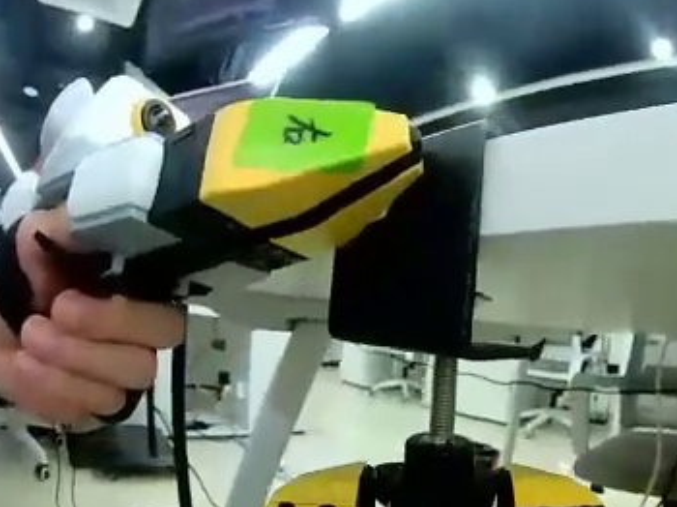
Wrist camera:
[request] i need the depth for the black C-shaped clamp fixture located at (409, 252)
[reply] 9.6 cm
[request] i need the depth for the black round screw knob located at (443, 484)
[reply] 9.1 cm
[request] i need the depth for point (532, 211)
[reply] 7.6 cm
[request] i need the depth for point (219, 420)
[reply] 198.0 cm
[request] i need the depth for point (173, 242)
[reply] 11.0 cm
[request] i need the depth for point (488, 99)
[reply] 331.8 cm
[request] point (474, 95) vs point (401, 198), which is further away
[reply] point (474, 95)
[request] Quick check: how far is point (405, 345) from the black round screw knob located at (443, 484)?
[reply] 3.9 cm
